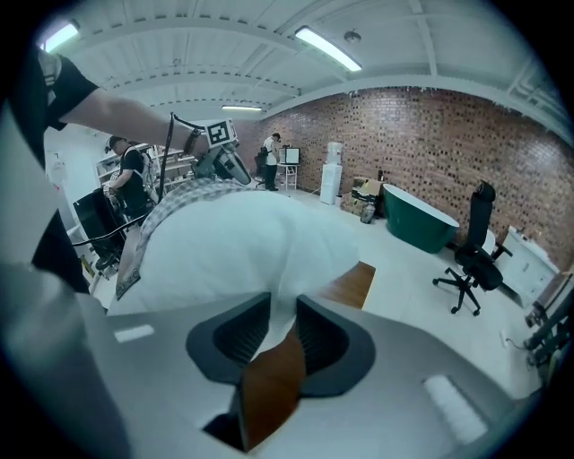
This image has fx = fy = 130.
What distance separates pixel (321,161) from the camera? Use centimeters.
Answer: 338.2 centimeters.
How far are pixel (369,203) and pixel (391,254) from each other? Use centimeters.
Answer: 109.5 centimeters.
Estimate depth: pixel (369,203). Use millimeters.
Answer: 2268 millimeters.
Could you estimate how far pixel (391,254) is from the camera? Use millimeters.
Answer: 1518 millimeters.
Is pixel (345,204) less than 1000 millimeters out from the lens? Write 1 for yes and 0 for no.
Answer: 0
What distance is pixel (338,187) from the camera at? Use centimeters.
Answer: 299.7 centimeters.
